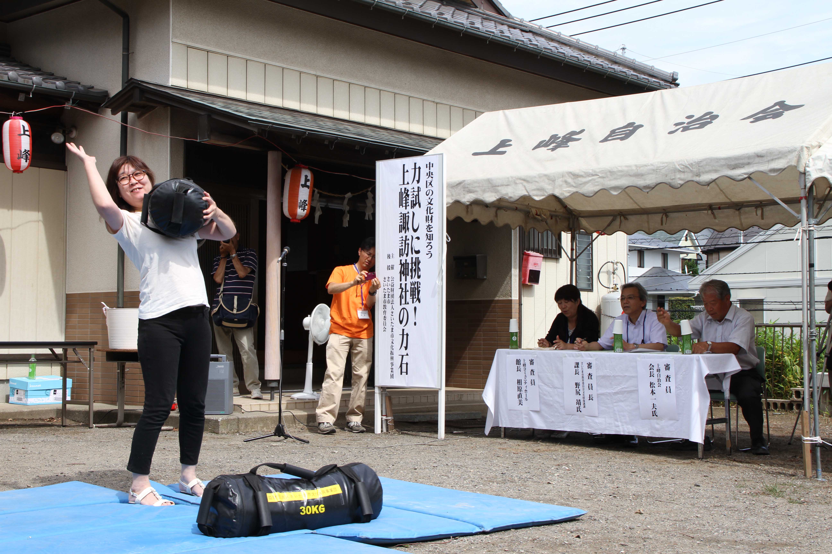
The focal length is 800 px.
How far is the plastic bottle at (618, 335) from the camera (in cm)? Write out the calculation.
Endpoints: (617, 319), (618, 352)
True span ≈ 29.1 cm
Apparent span = sqrt((618 - 617)^2 + (352 - 319)^2) = 33 px
Distance = focal length * true span / apparent span = 800 * 29.1 / 33 = 705.5 cm
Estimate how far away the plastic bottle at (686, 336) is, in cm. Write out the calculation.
Endpoints: (685, 319), (688, 354)
True span ≈ 28.5 cm
Apparent span = sqrt((688 - 685)^2 + (354 - 319)^2) = 35 px
Distance = focal length * true span / apparent span = 800 * 28.5 / 35 = 651.4 cm
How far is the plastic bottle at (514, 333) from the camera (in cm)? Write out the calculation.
Endpoints: (513, 318), (514, 349)
True span ≈ 29.8 cm
Apparent span = sqrt((514 - 513)^2 + (349 - 318)^2) = 31 px
Distance = focal length * true span / apparent span = 800 * 29.8 / 31 = 769.0 cm
